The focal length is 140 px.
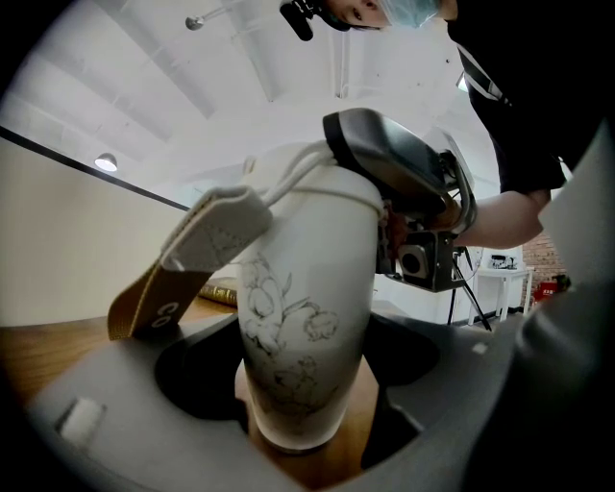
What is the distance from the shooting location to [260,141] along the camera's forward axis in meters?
1.812

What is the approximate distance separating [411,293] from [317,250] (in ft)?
6.213

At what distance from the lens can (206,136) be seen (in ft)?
6.701

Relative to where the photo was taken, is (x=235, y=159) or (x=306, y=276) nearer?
(x=306, y=276)

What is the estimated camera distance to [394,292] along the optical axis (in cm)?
143.5

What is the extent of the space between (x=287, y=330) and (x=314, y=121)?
8.098 ft

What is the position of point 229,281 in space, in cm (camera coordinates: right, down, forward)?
(-25.1, 12.3, 43.7)

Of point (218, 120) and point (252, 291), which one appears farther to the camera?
point (218, 120)

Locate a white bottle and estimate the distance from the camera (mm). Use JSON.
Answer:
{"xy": [306, 316], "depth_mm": 62}

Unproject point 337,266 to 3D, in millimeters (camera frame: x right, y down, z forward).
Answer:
(14, 10, 62)

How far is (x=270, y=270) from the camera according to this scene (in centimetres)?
6.3

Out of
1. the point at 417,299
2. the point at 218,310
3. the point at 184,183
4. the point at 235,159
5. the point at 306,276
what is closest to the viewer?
the point at 306,276

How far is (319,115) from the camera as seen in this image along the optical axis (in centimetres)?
173.4

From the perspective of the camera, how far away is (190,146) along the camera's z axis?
209.2 cm

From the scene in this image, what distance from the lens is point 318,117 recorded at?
1732 mm

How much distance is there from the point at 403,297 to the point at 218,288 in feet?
5.848

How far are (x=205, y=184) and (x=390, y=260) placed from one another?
4.079 m

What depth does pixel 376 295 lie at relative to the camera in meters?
1.699
